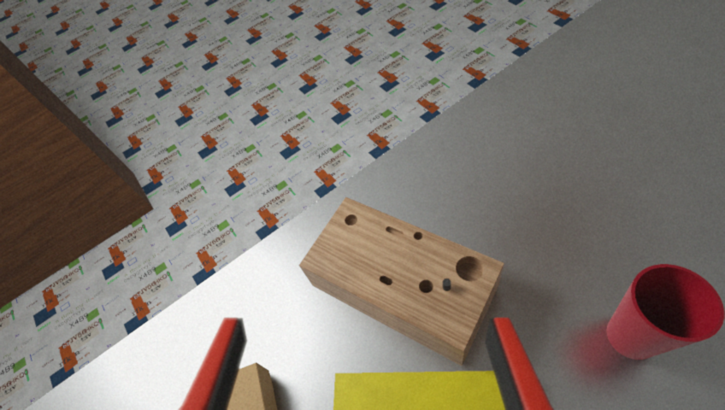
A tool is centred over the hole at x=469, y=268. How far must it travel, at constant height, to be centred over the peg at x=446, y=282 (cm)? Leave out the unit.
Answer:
3.3
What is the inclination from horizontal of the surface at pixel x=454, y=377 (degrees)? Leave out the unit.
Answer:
0
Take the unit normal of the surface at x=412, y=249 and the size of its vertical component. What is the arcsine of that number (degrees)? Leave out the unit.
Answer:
90
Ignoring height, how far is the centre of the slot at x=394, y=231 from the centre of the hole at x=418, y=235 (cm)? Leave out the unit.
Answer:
2.8
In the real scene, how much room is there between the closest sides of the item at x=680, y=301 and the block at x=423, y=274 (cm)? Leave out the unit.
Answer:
11.1
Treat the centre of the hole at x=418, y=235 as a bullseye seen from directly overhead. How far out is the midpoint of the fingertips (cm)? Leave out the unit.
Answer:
19.9
